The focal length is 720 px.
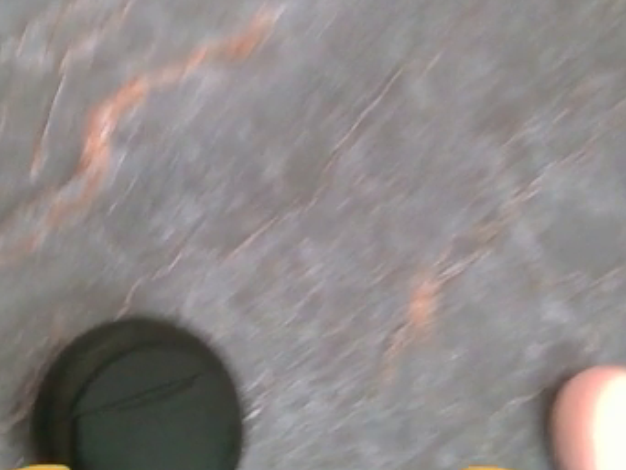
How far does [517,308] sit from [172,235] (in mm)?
132

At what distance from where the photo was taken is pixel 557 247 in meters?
0.28

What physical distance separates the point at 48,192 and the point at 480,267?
0.15 m

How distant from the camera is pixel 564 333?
272 millimetres

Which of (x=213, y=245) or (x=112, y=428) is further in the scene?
(x=213, y=245)

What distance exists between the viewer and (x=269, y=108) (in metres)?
0.22

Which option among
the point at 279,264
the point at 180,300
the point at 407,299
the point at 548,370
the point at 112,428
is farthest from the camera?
the point at 548,370

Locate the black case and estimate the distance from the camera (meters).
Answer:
(136,423), 0.151 meters

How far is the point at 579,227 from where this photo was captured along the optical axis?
0.29 m

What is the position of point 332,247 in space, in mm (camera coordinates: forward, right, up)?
(220, 6, -4)

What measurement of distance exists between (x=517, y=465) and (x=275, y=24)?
0.16 metres

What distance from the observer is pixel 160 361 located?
15.8 centimetres

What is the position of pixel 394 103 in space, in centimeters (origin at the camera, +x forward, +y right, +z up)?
(25.3, 2.8, 4.6)

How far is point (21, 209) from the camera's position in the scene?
0.552ft

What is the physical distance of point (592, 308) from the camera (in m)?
0.29

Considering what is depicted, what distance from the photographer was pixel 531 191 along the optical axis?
0.28m

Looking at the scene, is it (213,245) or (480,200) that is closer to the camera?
(213,245)

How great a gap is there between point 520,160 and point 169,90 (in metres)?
0.15
